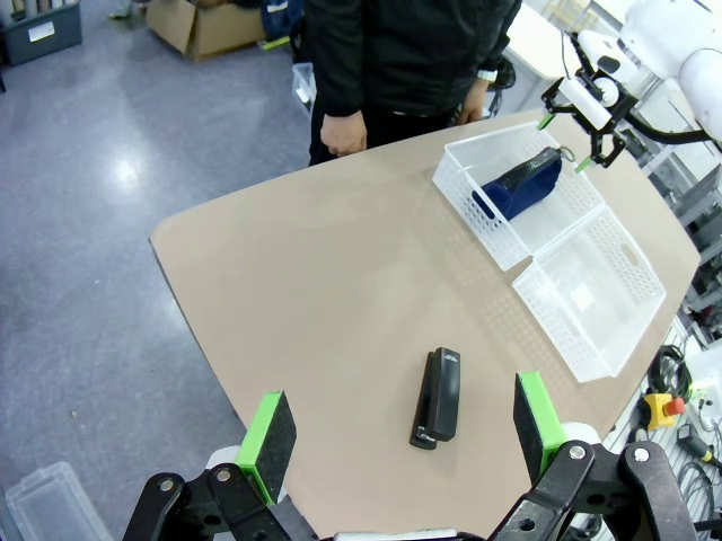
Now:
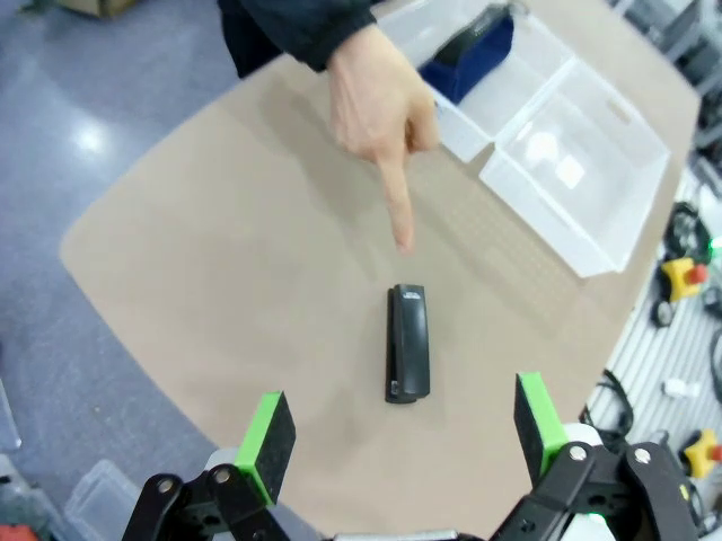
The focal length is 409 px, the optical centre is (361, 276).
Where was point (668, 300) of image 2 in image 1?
[646, 428]
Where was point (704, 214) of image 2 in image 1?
[687, 361]
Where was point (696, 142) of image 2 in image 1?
[692, 306]
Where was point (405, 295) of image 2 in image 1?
[445, 356]
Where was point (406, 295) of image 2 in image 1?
[446, 357]
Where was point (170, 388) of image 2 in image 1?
[225, 383]
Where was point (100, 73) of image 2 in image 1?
[171, 109]
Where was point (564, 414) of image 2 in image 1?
hidden
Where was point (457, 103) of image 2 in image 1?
[507, 220]
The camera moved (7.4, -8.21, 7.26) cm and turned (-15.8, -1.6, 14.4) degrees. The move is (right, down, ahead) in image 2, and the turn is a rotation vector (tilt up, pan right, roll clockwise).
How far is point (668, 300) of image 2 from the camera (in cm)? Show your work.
In image 1: (646, 428)
Lens distortion: too large to triangulate
Estimated depth ≈ 66.1 cm
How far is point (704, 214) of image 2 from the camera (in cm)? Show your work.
In image 1: (687, 361)
Lens distortion: too large to triangulate
Estimated depth ≈ 73.3 cm
